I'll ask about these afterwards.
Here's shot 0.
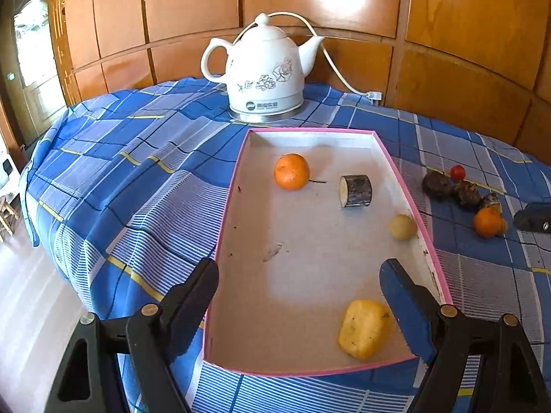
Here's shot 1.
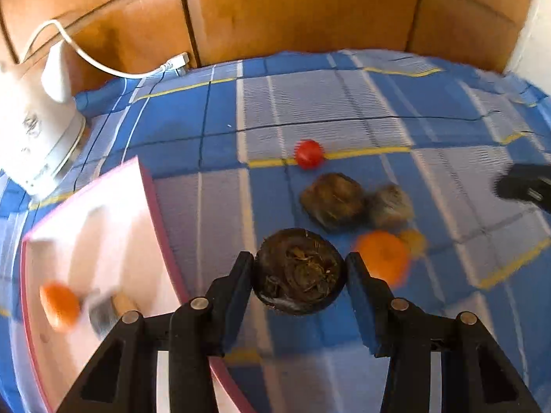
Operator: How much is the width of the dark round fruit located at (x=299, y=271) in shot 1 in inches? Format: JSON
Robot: {"answer_in": 1.6}
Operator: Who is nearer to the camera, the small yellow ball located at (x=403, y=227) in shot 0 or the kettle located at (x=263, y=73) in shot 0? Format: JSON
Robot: {"answer": "small yellow ball"}
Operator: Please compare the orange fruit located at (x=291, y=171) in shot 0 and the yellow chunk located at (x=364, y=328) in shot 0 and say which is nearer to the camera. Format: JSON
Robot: {"answer": "yellow chunk"}
